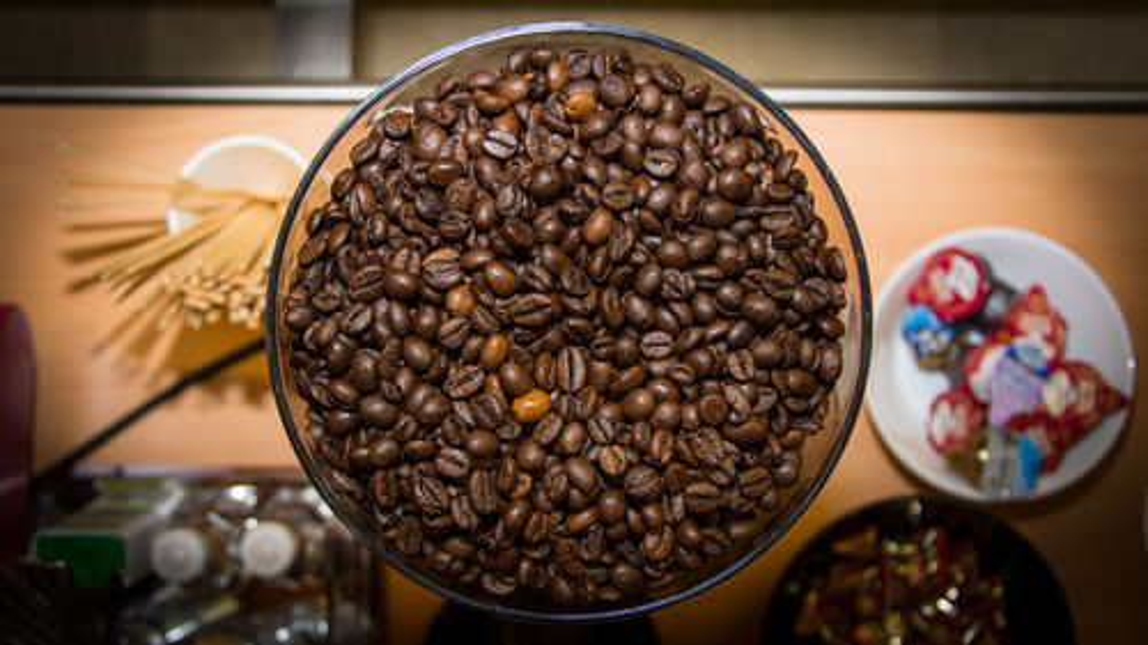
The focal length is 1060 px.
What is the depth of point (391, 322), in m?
0.38
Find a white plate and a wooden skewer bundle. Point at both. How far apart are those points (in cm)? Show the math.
White plate: pixel (921, 386), depth: about 52.0 cm
Wooden skewer bundle: pixel (189, 253), depth: about 48.4 cm
Gap in the image plane: about 35.2 cm
Depth gap = 52.0 - 48.4 = 3.6 cm
Straight-line distance = sqrt(gap in the image plane^2 + depth gap^2) = sqrt(35.2^2 + 3.6^2) = 35.4 cm
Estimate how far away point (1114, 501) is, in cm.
52.7
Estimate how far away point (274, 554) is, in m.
0.49
